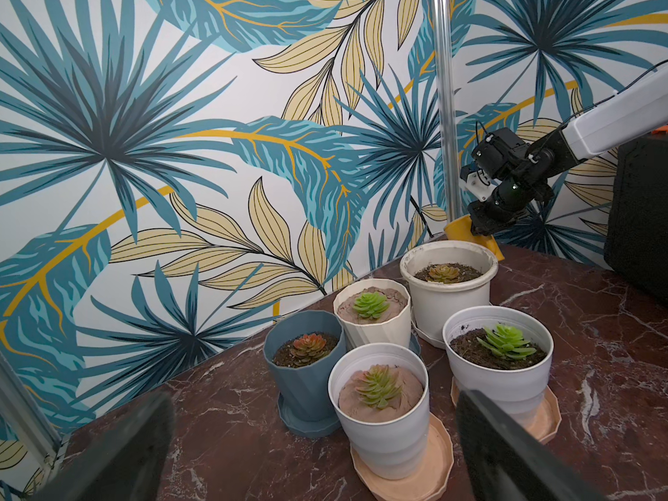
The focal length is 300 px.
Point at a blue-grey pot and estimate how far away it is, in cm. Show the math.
Position in the image: (303, 383)
Edges: (275, 380), (346, 350)
Size in the image = √((346 - 275)² + (380 - 350)²) = 77 px
Actual size ≈ 11.6 cm
Distance = focal length × actual size / size in the image = 300 × 11.6 / 77 = 45.2 cm
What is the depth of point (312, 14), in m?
0.703
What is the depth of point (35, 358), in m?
0.570
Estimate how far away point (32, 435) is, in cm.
56.9
